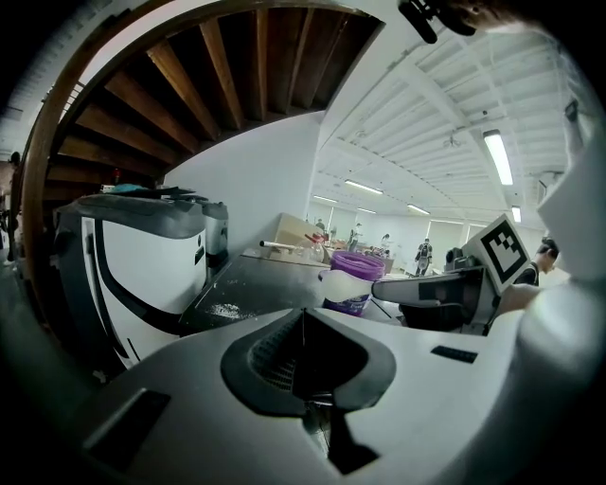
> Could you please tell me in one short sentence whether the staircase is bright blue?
No, the staircase is brown.
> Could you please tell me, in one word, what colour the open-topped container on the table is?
Purple
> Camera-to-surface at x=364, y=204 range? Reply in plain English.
It's 15.8 ft away.
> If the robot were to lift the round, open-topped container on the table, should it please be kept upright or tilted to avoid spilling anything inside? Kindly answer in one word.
Upright
